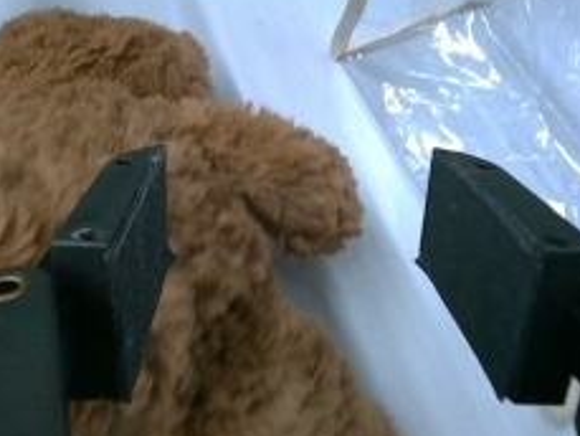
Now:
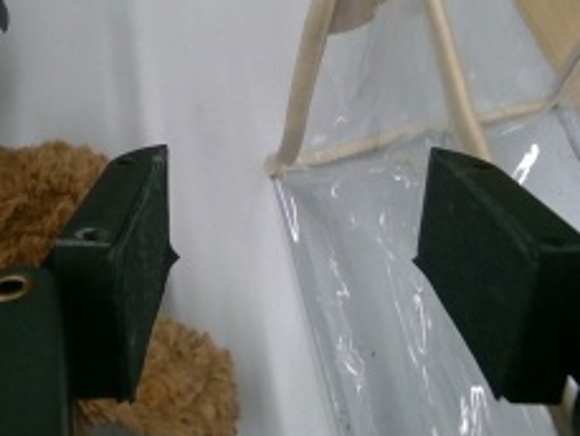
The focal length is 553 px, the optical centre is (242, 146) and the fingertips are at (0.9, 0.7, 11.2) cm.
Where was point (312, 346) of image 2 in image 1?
[413, 194]
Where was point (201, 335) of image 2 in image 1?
[314, 136]
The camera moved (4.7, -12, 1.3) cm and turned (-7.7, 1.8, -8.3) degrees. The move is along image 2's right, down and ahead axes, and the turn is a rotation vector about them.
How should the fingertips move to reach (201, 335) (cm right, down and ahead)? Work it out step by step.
In image 1: (314, 136)
Lens distortion: small
With the camera's turn undone = (314, 136) rotated by (7.7, -1.8, 8.3) degrees = (303, 71)
Shift in y = 71 − 335 = -264 px
Pixels from centre = 71 − 146 = -75 px
Depth = (focal length × move down − pixels from centre × move ahead) / shift = (553 × (-12) − (-75) × 1.3) / (-264) = (-6636 − (-97.5)) / (-264) = -6538.5 / (-264) = 24.8 cm
Right of the camera = (x − centre x) × depth / focal length = (201 − 242) × 24.8 / 553 = -1.8 cm
Down from the camera = (y − centre y) × depth / focal length = (335 − 146) × 24.8 / 553 = 8.5 cm
Offset = (right, down, depth) − fingertips = (-1.8, 8.5, 24.8) − (0.9, 0.7, 11.2) = (-2.7, 7.8, 13.6) cm
Between the fingers? no
